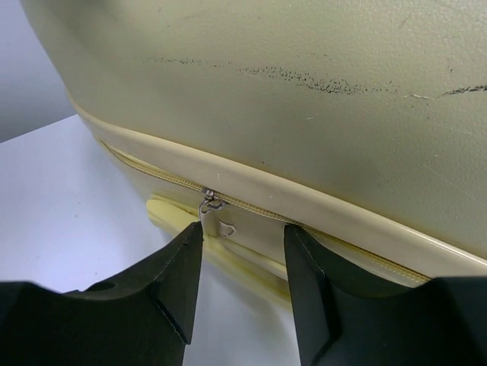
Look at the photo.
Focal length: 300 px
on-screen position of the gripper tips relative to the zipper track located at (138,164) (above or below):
below
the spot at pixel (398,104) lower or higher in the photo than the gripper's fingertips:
higher
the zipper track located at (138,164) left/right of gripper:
left
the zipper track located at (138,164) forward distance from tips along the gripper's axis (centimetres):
4.7
